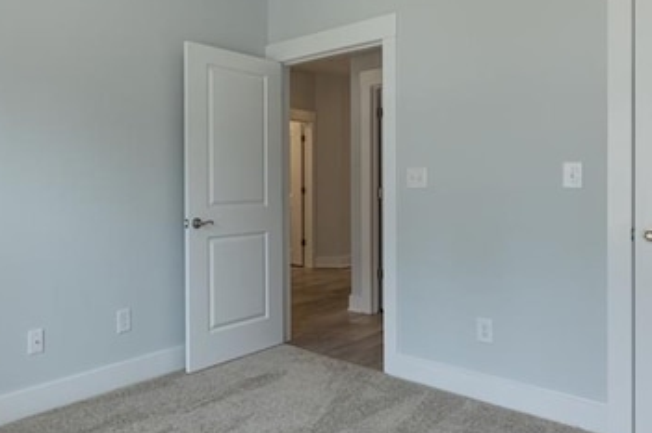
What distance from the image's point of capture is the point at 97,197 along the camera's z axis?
2.66 m

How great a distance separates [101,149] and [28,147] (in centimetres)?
40

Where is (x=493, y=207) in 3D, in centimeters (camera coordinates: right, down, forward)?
(81, -5, 281)

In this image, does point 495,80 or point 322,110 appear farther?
point 322,110

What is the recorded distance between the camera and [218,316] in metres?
3.22

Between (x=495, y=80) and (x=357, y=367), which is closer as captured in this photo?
(x=495, y=80)

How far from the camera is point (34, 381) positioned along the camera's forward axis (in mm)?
2427

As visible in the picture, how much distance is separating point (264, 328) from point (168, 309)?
734mm

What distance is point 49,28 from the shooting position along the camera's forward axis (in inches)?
93.9

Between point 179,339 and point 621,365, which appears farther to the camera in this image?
point 179,339

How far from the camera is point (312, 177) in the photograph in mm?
7410

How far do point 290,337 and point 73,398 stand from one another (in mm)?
1665

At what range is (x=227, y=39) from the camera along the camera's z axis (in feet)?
11.0

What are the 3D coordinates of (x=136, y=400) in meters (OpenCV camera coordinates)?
(-0.99, 0.95, 2.63)

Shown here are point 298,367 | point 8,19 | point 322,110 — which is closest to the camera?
point 8,19

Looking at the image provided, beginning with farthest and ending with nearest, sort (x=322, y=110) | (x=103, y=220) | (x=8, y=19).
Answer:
(x=322, y=110)
(x=103, y=220)
(x=8, y=19)

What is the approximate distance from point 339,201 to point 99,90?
5117mm

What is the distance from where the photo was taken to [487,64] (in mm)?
2789

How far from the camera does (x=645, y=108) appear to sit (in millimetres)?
2417

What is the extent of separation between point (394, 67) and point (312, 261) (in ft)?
15.2

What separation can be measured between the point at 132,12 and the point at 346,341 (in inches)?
102

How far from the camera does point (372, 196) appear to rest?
15.9 feet

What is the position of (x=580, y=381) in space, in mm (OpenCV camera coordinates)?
(1115, 739, 2636)
